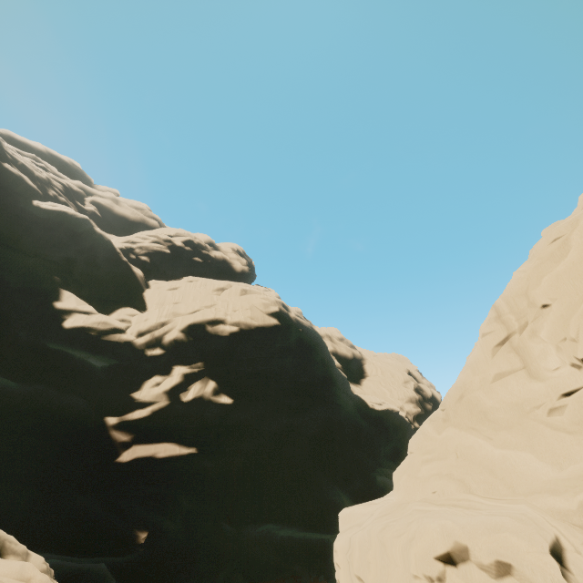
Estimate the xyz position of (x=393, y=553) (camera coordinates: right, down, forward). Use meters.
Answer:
(3.96, 10.20, 11.35)

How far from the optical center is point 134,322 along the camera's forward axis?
3847 cm

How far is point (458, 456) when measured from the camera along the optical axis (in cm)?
1378

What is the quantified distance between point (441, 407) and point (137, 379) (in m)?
32.6

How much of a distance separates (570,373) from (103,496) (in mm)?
33414

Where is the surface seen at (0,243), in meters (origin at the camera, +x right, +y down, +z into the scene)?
(-38.44, -6.32, 38.50)

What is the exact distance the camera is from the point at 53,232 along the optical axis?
146ft

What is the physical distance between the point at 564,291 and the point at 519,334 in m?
2.93

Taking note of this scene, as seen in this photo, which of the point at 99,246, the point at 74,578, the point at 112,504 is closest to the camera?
the point at 112,504

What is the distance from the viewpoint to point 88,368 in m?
34.4

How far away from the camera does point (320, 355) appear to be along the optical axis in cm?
5119

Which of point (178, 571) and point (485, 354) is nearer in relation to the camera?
point (485, 354)

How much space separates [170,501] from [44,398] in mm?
15480

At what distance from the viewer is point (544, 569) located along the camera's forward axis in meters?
8.02

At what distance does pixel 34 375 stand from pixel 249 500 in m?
25.5

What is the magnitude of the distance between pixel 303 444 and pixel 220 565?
1666cm

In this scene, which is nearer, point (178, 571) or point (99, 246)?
point (178, 571)

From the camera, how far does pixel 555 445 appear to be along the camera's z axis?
470 inches

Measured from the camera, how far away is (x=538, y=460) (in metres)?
11.9

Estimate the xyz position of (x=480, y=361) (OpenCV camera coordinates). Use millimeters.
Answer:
(10578, 3900, 16312)

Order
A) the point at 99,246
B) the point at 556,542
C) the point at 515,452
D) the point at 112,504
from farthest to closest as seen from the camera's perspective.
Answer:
the point at 99,246 → the point at 112,504 → the point at 515,452 → the point at 556,542

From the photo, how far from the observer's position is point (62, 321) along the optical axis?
109 feet
